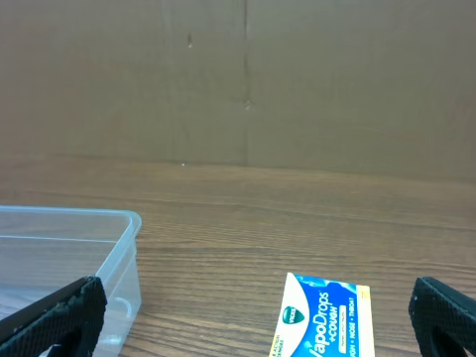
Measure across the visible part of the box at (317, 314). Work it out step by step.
Actual size ≈ 7.9 cm
Edge pixels: (280, 314), (370, 314)
Apparent size = 370 - 280 = 90 px
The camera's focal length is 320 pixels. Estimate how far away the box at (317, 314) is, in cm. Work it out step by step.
Distance from the camera = focal length · actual size / apparent size = 320 · 7.9 / 90 = 28.1 cm
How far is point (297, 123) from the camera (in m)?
0.595
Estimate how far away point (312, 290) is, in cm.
30.7
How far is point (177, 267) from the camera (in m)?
0.378
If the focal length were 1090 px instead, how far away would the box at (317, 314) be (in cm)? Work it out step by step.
Distance from the camera = focal length · actual size / apparent size = 1090 · 7.9 / 90 = 95.7 cm
